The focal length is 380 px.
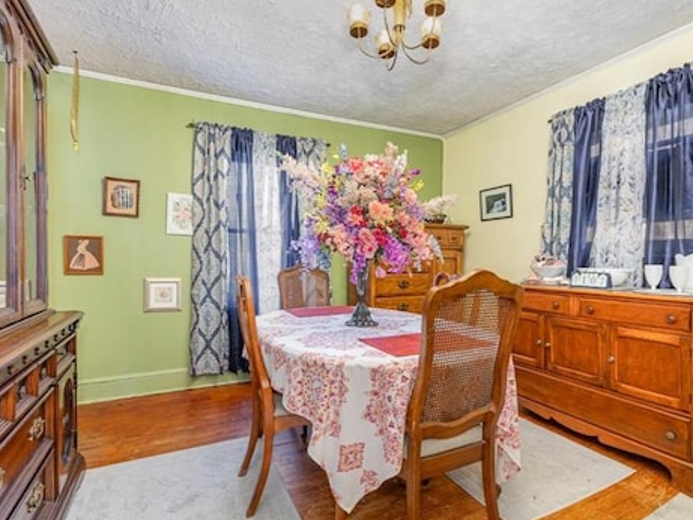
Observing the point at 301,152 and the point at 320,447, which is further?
the point at 301,152

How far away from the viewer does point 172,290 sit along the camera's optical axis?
11.0 feet

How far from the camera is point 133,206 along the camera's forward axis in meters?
3.23

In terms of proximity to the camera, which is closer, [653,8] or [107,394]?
[653,8]

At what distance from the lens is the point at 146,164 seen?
3.27 meters

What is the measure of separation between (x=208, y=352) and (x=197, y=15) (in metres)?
2.53

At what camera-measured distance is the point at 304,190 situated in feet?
6.30

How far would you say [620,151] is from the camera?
268 centimetres

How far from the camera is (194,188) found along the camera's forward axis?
3.37 m

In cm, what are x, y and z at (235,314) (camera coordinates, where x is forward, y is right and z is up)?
(346, -100, -49)

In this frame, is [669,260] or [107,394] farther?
[107,394]

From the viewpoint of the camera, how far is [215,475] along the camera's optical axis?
202 cm

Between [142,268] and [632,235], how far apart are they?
3.77 metres

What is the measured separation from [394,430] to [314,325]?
805mm

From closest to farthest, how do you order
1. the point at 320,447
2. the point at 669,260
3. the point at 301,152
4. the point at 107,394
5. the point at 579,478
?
the point at 320,447
the point at 579,478
the point at 669,260
the point at 107,394
the point at 301,152

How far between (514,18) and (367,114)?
1.80m

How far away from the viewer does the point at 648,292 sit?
2.12 m

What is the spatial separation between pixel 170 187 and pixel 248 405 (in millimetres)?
1959

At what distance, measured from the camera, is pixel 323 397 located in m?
1.37

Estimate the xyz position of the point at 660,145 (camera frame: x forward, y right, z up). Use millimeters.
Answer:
(2443, 2042, 746)

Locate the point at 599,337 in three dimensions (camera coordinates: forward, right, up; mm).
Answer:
(2262, 1518, -466)

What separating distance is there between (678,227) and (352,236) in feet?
6.94

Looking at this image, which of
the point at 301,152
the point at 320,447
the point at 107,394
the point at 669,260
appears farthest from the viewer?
the point at 301,152
